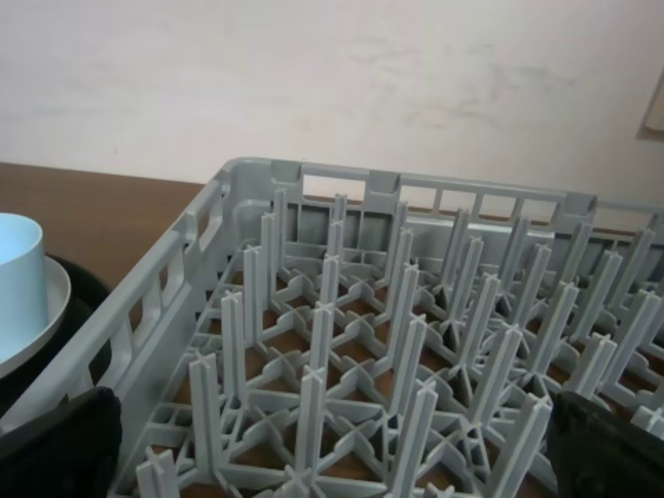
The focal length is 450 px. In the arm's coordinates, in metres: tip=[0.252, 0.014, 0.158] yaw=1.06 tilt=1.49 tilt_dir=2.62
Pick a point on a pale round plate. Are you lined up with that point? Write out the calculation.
Pale round plate: at (47, 317)
Spot straight below the gripper: below the picture
Gap right in the picture ≈ -0.201 m
Gap up in the picture ≈ 0.195 m
Picture right, in the arm's axes = (cos(yaw), sin(yaw)) = (cos(1.06), sin(1.06)) = (0.489, 0.872)
Picture up, in the arm's axes = (-sin(yaw), cos(yaw)) = (-0.872, 0.489)
Move = gap right × picture right + gap up × picture up = -0.201 × (0.489, 0.872) + 0.195 × (-0.872, 0.489) = (-0.268, -0.080) m
Goal = tip + move = (0.252, 0.014) + (-0.268, -0.080) = (-0.016, -0.066) m
Length of the move = √((-0.268)² + (-0.080)²) = 0.280 m
Lined up (within 0.02 m)? 0.280 ≥ 0.02, so no
